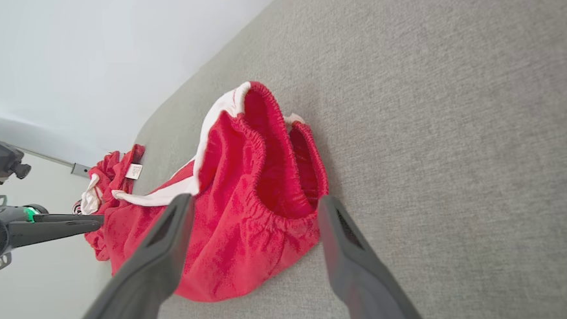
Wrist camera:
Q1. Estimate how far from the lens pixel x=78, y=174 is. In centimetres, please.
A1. I'd estimate 117.2 cm.

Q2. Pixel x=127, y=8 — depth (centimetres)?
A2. 66.6 cm from the camera.

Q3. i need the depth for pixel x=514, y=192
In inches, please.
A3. About 5.7 in from the camera.

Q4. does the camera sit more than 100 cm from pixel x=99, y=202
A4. No

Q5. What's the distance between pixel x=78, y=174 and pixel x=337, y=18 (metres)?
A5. They're about 1.228 m apart.

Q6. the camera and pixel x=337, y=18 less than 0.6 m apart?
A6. Yes

